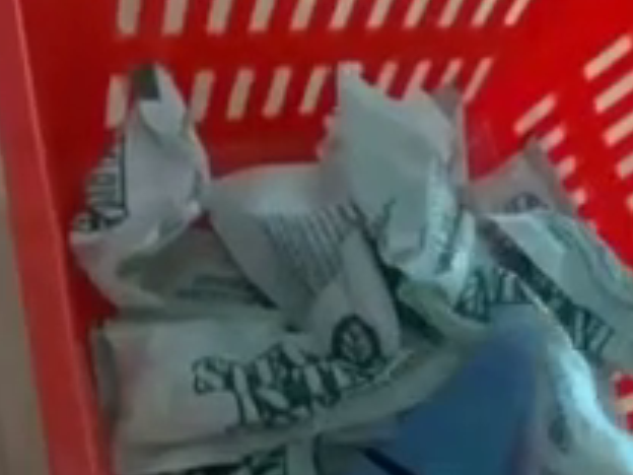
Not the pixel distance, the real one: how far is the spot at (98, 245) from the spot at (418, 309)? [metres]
around 0.046 metres
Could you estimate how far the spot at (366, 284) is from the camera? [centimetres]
around 14.8 centimetres
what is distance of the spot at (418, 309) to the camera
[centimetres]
around 14.8 centimetres
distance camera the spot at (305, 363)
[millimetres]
around 148 millimetres
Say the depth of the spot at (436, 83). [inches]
around 7.7 inches
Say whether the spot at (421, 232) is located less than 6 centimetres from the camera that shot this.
no
